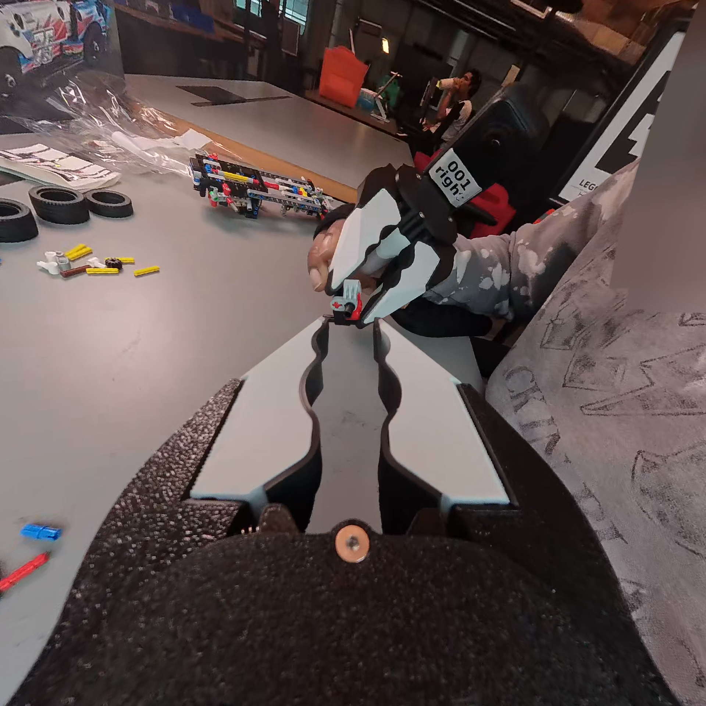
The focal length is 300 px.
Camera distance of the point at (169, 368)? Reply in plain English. About 9.3 inches from the camera.
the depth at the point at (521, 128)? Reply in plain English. Looks like 7.3 inches.
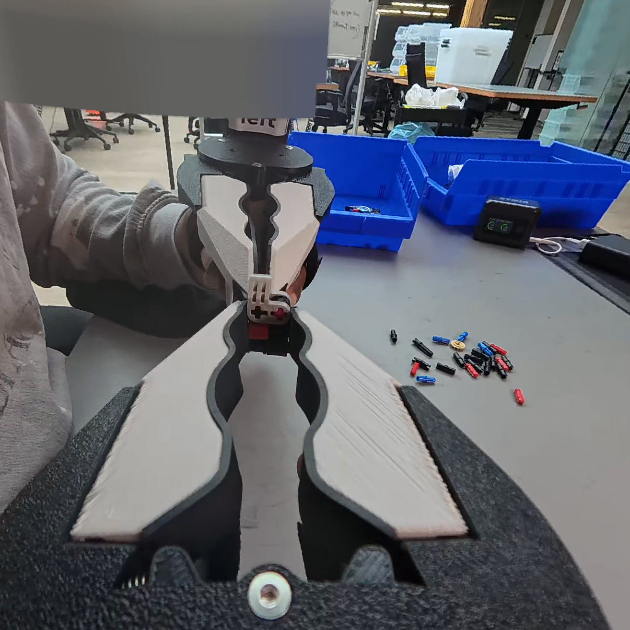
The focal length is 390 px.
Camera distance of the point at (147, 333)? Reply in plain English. About 13.7 inches from the camera.
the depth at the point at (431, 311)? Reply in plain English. Looks like 17.3 inches.
